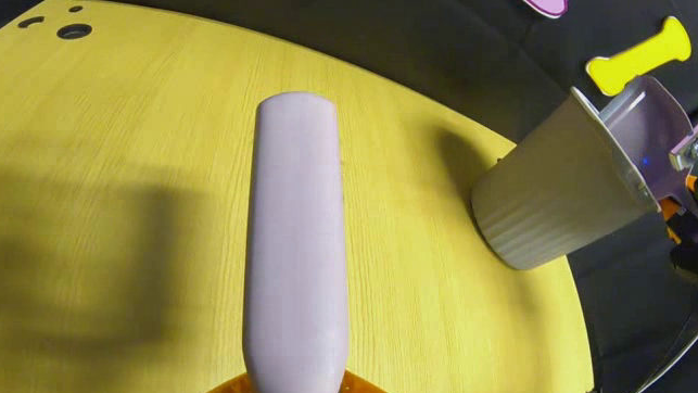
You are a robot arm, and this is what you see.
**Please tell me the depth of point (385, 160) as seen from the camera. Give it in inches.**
18.9 inches

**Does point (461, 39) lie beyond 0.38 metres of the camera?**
yes

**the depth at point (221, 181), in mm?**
327 millimetres

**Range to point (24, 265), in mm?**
181 millimetres

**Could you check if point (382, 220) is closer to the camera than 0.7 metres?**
yes

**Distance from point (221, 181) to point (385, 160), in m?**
0.238 metres

